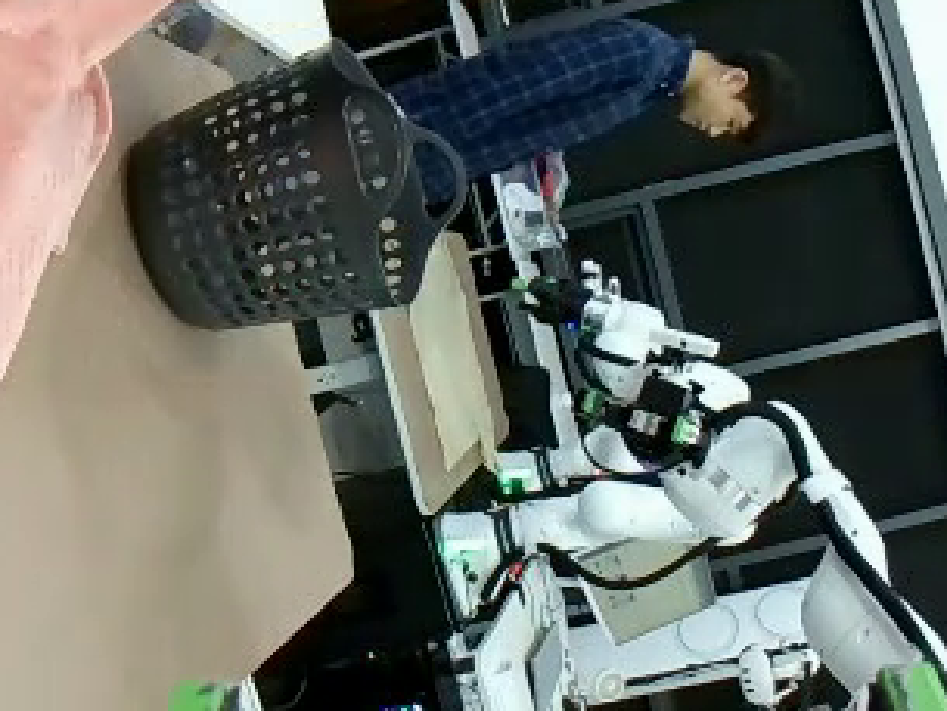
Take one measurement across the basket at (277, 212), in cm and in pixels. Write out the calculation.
True size: about 20.7 cm
Edges: (246, 82), (344, 310)
Size in the image = sqrt((344 - 246)^2 + (310 - 82)^2) = 248 px
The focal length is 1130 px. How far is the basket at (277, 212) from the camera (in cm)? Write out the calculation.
Distance from the camera = focal length * true size / size in the image = 1130 * 20.7 / 248 = 94.3 cm
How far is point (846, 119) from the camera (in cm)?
484.5
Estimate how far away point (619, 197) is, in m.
4.952
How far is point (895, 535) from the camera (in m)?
4.989
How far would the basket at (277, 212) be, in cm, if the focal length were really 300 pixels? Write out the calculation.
Distance from the camera = focal length * true size / size in the image = 300 * 20.7 / 248 = 25.0 cm
